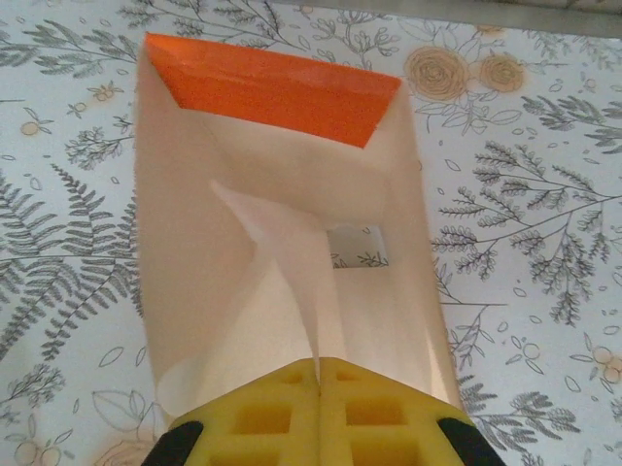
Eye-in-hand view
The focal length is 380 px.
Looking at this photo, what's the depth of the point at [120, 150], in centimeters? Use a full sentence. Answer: The depth of the point at [120, 150] is 20.3 centimetres.
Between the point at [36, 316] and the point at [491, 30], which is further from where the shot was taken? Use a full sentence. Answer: Of the point at [491, 30] and the point at [36, 316], the one farther from the camera is the point at [491, 30].
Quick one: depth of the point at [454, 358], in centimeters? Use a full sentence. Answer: The point at [454, 358] is at a depth of 18.5 centimetres.
